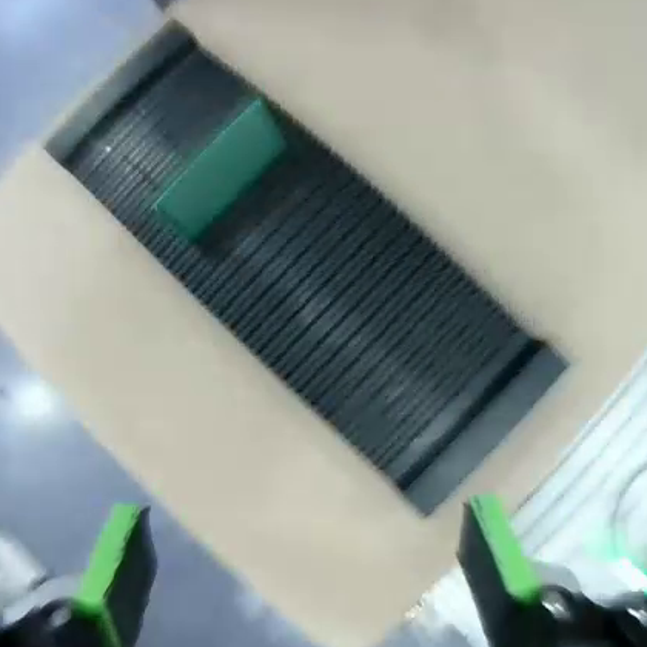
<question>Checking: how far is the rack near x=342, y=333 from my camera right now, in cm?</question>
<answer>46.3 cm</answer>
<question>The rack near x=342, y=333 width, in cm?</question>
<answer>17.2 cm</answer>
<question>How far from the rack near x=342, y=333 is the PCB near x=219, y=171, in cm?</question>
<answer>16.7 cm</answer>
